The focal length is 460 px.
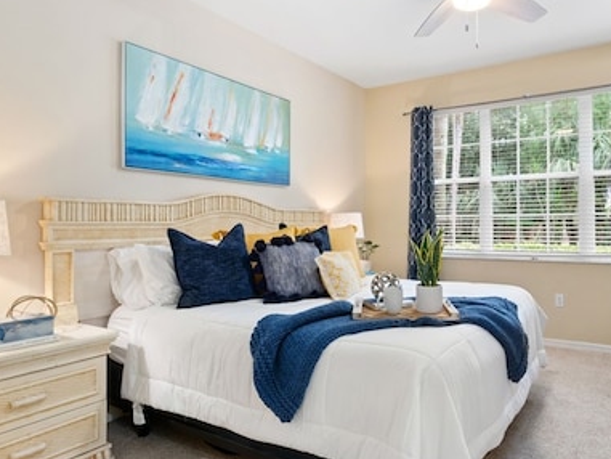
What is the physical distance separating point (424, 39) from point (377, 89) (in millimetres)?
1400

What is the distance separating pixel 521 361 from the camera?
2.11 metres

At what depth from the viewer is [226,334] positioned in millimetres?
2165

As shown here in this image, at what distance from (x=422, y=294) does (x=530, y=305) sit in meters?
1.06

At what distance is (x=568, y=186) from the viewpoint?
401 cm

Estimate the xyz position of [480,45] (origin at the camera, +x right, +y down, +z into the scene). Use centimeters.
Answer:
(157, -164, 393)

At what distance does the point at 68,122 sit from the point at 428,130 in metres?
3.30

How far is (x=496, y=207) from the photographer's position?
175 inches

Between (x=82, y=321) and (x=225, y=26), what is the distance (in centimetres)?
233

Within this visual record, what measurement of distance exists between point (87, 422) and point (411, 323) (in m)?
1.57

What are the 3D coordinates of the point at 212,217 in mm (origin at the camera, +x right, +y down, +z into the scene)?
(-649, -90, 3468)

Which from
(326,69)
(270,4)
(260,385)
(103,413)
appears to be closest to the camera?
(260,385)

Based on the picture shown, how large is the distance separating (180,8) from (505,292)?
2.91m

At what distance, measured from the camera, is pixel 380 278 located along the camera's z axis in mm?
2413

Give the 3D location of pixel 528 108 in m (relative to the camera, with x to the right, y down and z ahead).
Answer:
(2.16, -1.17, 4.21)

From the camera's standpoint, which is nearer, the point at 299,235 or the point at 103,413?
the point at 103,413

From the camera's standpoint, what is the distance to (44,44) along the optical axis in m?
2.65

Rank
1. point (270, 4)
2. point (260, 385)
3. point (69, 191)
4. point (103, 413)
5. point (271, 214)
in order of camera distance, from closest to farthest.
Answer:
point (260, 385), point (103, 413), point (69, 191), point (270, 4), point (271, 214)

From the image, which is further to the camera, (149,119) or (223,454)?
(149,119)

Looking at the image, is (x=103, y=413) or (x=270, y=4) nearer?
(x=103, y=413)

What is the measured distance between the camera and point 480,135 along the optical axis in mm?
4526

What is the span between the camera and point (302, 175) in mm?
4379

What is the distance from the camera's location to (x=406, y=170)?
4987 mm
